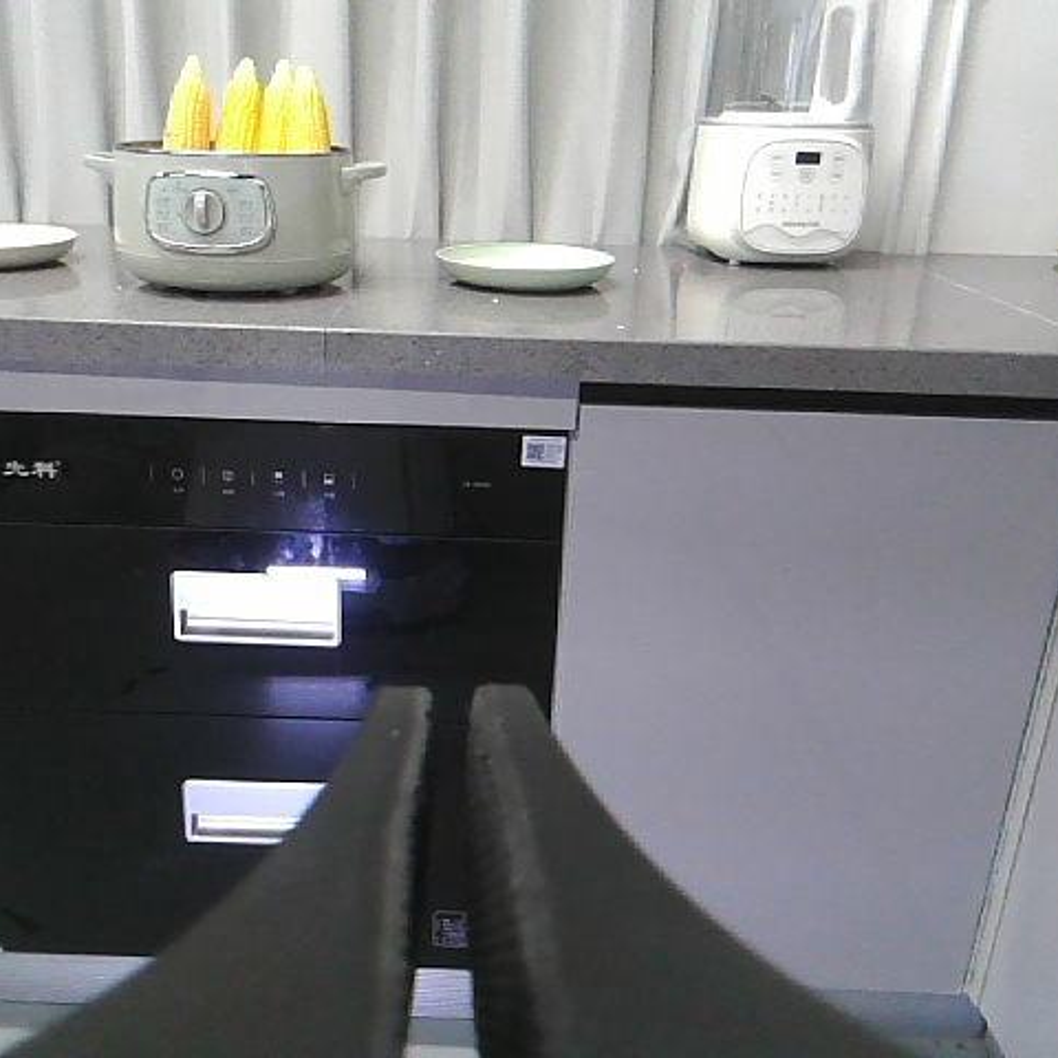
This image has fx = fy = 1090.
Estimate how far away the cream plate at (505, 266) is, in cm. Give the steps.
Physical size ≈ 17.7 cm
Edges: (444, 266), (611, 266)
Size in the image = 611 − 444 = 167 px
Distance from the camera = focal length × physical size / size in the image = 1090 × 17.7 / 167 = 115.5 cm
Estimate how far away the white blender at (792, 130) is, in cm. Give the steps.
Physical size ≈ 20.4 cm
Edges: (697, 128), (871, 132)
Size in the image = √((871 − 697)² + (132 − 128)²) = 174 px
Distance from the camera = focal length × physical size / size in the image = 1090 × 20.4 / 174 = 127.8 cm
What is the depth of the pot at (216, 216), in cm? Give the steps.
Physical size ≈ 23.2 cm
Edges: (113, 213), (353, 222)
Size in the image = √((353 − 113)² + (222 − 213)²) = 240 px
Distance from the camera = focal length × physical size / size in the image = 1090 × 23.2 / 240 = 105.4 cm
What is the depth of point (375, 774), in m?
0.095
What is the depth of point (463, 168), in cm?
153.3
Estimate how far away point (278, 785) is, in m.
1.145
